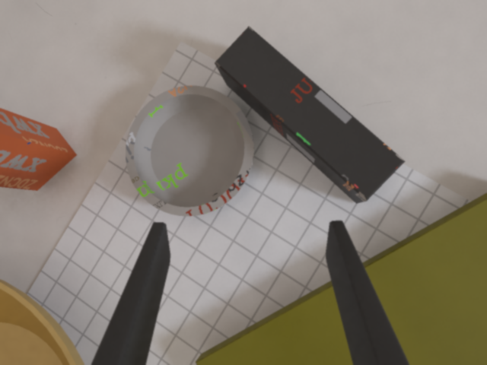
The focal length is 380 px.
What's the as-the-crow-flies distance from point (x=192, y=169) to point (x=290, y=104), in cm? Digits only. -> 5.8
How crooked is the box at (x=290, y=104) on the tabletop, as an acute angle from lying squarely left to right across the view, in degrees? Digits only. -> 44
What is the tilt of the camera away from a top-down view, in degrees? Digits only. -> 10
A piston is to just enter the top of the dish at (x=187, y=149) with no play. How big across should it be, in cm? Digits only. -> 5.1
